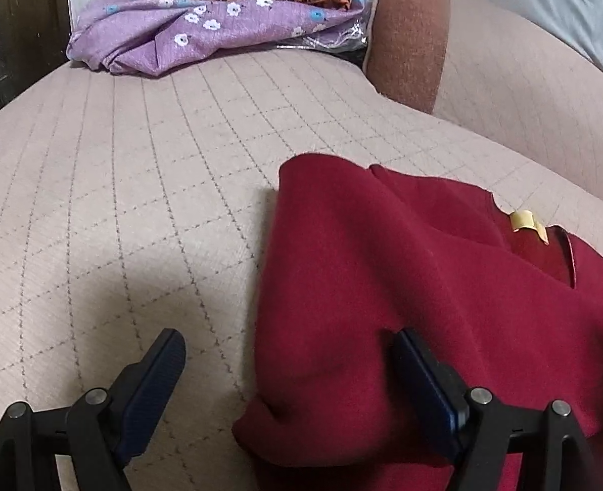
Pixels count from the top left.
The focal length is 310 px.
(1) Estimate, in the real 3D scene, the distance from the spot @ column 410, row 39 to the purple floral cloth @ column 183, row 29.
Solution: About 29.0 centimeters
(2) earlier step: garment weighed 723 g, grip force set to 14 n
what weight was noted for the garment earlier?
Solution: 723 g
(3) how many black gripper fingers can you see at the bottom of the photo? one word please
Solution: two
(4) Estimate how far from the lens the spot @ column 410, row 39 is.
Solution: About 33.5 centimeters
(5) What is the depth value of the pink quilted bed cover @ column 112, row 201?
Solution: About 17.2 centimeters
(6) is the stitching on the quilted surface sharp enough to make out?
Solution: yes, it's clearly visible
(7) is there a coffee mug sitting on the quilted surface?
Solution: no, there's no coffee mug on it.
